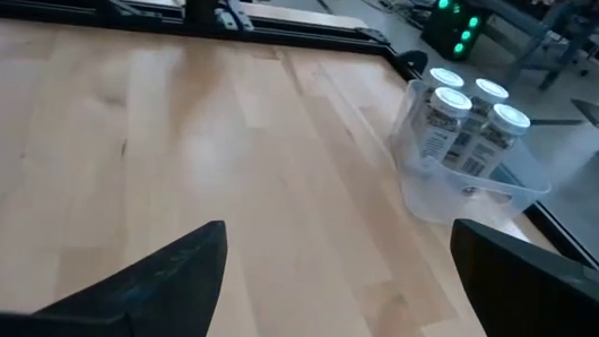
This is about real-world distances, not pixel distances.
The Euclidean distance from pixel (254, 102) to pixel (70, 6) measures 13.1 in.
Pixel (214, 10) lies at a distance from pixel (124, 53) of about 6.7 in.
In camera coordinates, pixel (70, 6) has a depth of 22.5 in.
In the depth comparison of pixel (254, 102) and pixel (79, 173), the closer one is pixel (79, 173).
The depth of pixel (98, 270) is 11.3 in.
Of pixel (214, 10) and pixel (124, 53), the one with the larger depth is pixel (214, 10).
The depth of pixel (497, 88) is 18.6 in.
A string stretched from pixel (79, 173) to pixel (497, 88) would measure 19.4 in.
